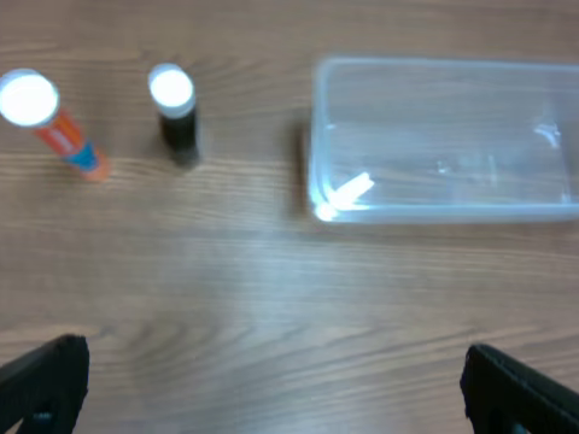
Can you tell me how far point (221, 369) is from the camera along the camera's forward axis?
1.158 feet

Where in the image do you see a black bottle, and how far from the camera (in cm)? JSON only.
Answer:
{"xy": [176, 115], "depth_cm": 29.8}

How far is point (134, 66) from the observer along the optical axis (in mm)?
403

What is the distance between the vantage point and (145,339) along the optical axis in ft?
1.144

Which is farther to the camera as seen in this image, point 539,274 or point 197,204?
point 539,274

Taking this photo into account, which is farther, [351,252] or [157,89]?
[351,252]

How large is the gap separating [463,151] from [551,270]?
156mm

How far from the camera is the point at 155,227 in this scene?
37.1cm

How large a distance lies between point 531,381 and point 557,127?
49.0 cm

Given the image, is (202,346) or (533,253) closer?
(202,346)

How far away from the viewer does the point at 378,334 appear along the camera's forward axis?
0.381 metres

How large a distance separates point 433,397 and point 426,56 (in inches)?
14.51

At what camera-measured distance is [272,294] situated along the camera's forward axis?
0.374 metres

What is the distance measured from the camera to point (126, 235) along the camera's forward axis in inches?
14.39

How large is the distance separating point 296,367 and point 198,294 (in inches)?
4.45

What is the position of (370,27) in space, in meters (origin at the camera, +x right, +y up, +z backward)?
(0.094, 0.220, -0.456)

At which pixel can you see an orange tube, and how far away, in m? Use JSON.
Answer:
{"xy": [50, 119], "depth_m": 0.251}

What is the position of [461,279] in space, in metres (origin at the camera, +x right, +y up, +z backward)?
(0.175, -0.064, -0.406)

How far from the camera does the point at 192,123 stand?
12.65 inches
